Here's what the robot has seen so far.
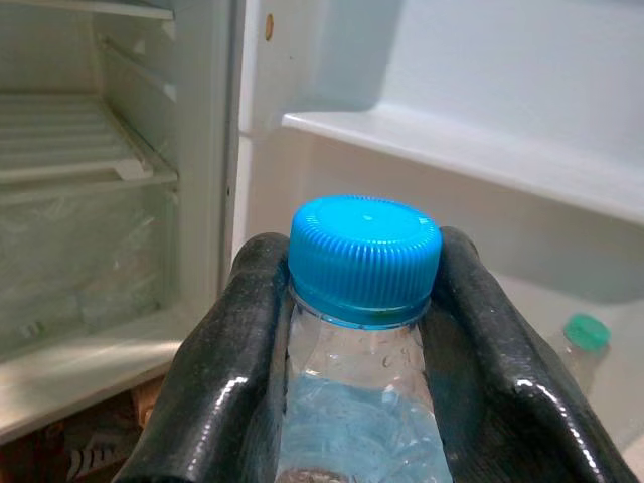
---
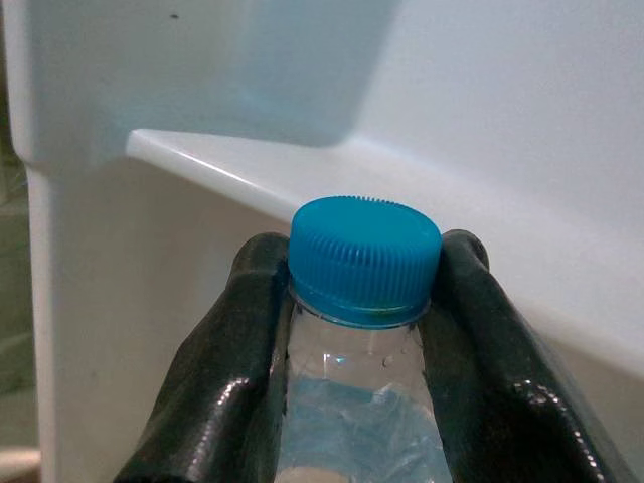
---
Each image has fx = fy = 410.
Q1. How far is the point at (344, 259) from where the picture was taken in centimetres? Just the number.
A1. 7.0

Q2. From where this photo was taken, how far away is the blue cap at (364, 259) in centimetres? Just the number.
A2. 6.9

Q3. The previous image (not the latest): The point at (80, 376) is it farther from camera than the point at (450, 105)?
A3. yes

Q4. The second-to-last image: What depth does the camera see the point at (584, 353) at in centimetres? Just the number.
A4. 34.7

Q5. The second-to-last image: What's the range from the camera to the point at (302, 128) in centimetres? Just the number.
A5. 30.0

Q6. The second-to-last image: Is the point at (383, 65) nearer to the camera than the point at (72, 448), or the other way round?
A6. point at (383, 65)

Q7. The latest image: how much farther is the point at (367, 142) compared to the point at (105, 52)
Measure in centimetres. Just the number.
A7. 6.2

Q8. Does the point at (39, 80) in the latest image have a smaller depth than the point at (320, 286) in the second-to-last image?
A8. no

